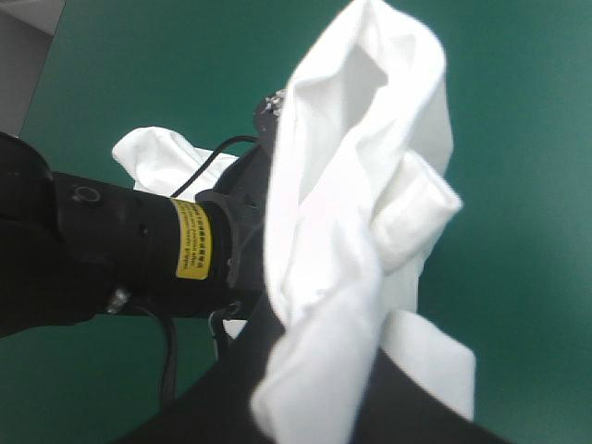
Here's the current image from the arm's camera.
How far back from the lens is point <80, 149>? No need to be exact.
58 centimeters.
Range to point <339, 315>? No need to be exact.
9 centimeters.
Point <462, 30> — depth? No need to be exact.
33 centimeters.
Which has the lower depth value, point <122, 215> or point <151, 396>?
Point <122, 215>.
